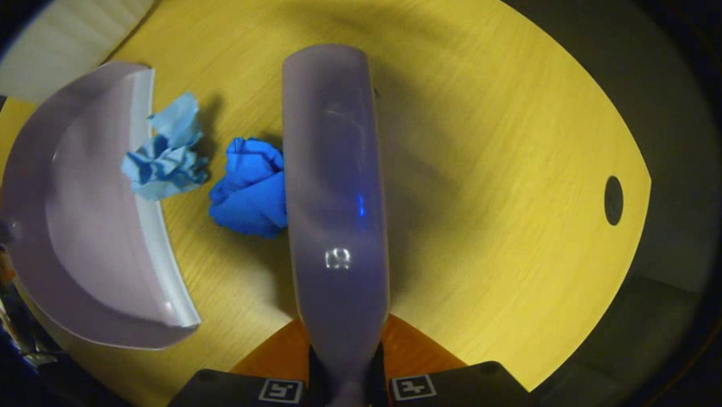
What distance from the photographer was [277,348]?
0.089m

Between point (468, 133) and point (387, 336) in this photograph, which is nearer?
point (387, 336)

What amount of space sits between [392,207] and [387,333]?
3.25 inches

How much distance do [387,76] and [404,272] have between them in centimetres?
14.7

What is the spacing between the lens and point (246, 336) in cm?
14.5

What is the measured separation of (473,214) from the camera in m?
0.159

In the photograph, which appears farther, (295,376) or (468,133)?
(468,133)

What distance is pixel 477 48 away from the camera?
16.2 cm

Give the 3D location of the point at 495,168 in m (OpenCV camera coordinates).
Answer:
(0.095, -0.027, 0.161)

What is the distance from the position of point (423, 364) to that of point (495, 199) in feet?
0.426

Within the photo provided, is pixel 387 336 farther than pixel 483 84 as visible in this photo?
No

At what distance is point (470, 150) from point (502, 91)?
71mm

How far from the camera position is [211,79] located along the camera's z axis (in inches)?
5.53

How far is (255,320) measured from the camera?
0.479 ft

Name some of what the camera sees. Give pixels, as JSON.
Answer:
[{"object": "light blue wad", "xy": [166, 153]}, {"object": "small broom", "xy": [332, 206]}, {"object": "dustpan", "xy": [79, 228]}, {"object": "dark blue wad", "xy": [247, 189]}, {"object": "bin", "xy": [72, 41]}]

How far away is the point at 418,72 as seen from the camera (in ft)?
0.512

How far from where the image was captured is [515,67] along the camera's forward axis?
165 millimetres

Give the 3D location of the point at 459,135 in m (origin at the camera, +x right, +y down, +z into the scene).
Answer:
(0.067, -0.051, 0.158)
